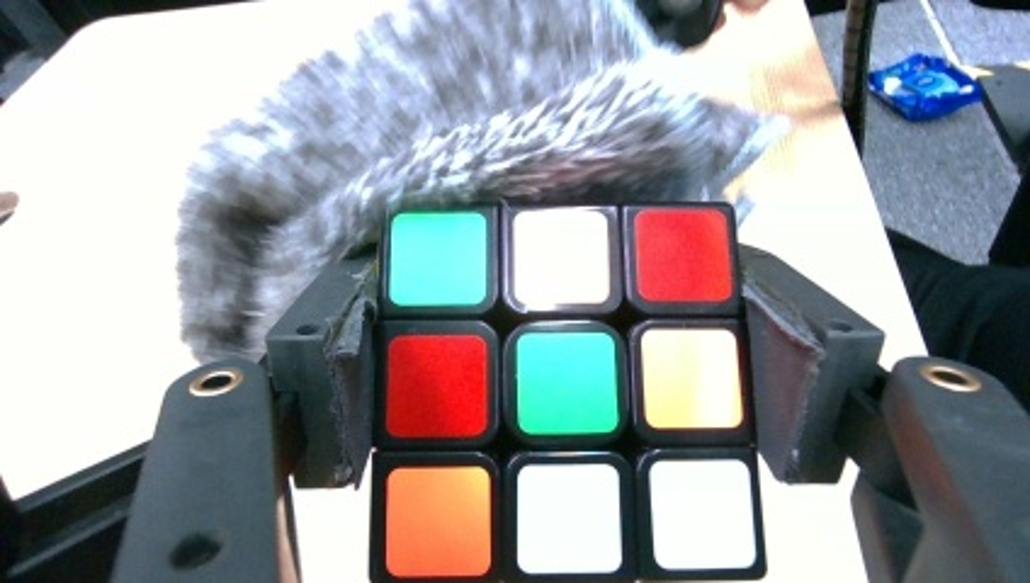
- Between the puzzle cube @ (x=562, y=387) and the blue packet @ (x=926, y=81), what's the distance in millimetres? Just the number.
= 1514
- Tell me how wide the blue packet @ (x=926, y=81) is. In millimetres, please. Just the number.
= 186
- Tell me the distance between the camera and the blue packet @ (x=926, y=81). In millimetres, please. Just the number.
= 1181
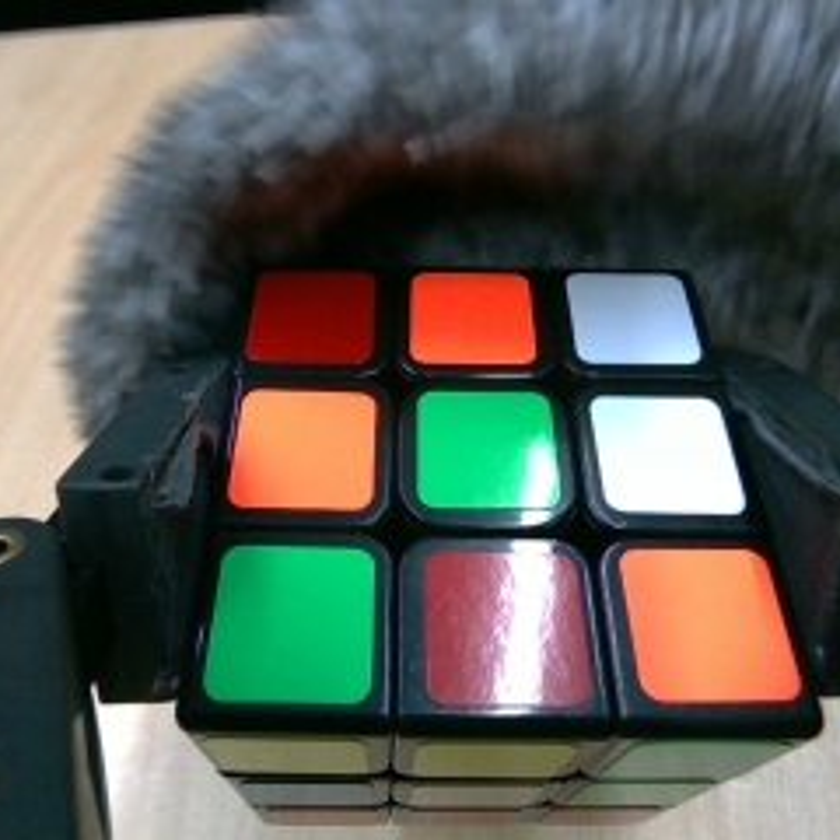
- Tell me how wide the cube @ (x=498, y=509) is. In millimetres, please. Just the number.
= 19
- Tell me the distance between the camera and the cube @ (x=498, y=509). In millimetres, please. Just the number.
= 84
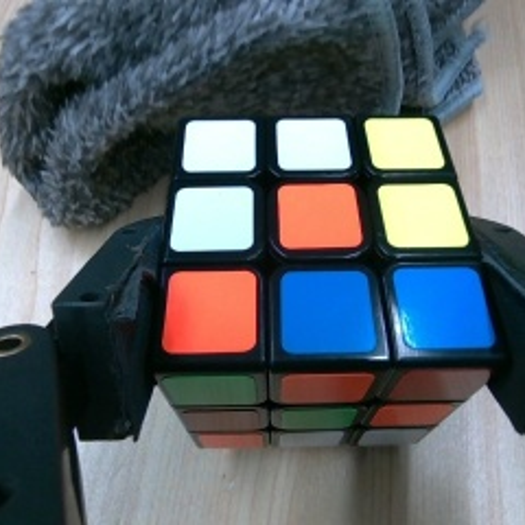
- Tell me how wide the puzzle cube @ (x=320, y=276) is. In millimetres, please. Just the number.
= 55
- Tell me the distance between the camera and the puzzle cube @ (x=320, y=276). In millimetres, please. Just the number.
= 80
